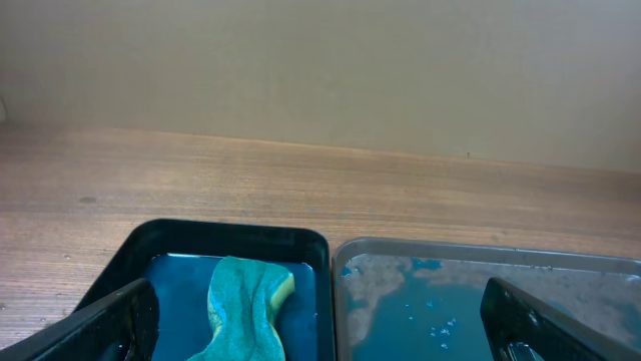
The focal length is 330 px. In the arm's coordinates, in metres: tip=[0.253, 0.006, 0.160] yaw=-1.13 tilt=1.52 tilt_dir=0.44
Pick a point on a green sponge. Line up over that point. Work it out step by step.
Green sponge: at (252, 284)
Where the gripper would land: below the picture
Error right in the picture ≈ -0.042 m
Error up in the picture ≈ 0.131 m
Picture right, in the arm's axes = (cos(yaw), sin(yaw)) = (cos(-1.13), sin(-1.13)) = (0.427, -0.904)
Picture up, in the arm's axes = (-sin(yaw), cos(yaw)) = (0.904, 0.427)
Move = error right × picture right + error up × picture up = -0.042 × (0.427, -0.904) + 0.131 × (0.904, 0.427) = (0.100, 0.094) m
Target = tip + move = (0.253, 0.006) + (0.100, 0.094) = (0.353, 0.100) m
Length of the move = √(0.100² + 0.094²) = 0.137 m
Lined up before the move (within 0.02 m)? 0.137 ≥ 0.02, so no
